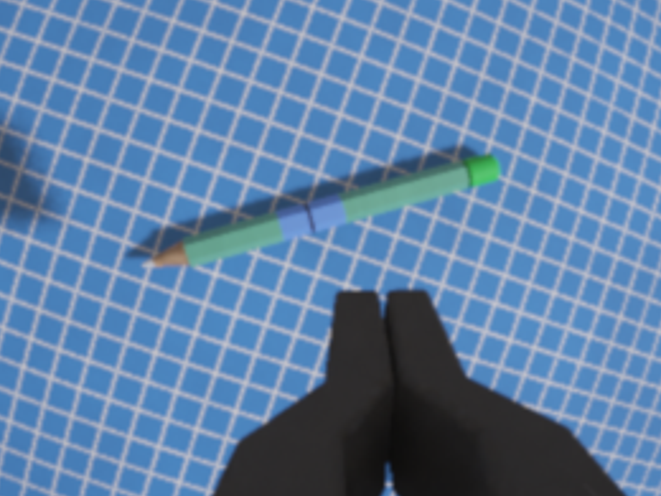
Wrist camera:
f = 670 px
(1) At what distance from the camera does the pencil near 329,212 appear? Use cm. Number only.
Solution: 16.1
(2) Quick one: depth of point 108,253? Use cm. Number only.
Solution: 16.1
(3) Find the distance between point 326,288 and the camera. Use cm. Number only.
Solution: 17.0
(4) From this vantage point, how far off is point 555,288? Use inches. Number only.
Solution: 7.0
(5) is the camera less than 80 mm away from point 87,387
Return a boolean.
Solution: false
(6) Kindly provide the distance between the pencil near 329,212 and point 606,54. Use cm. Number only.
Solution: 9.4
